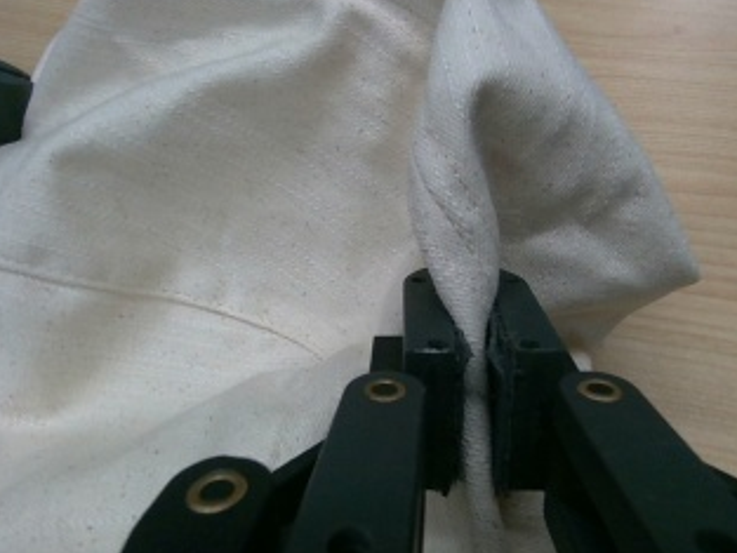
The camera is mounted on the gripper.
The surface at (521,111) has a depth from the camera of 9 centimeters.
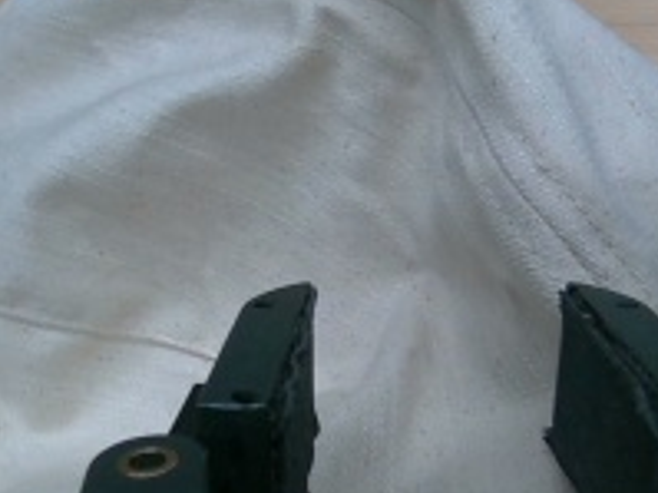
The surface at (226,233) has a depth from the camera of 17 centimeters.
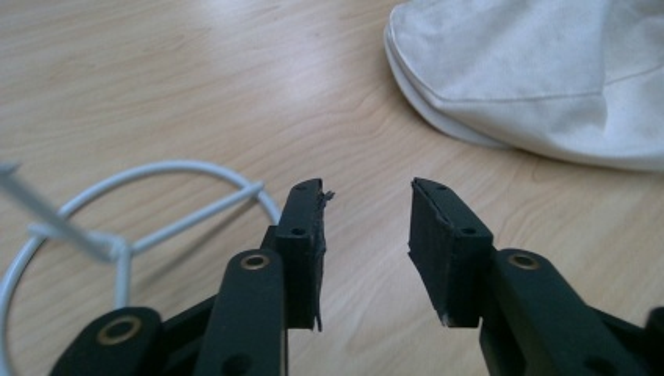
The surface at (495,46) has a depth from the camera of 22 centimeters.
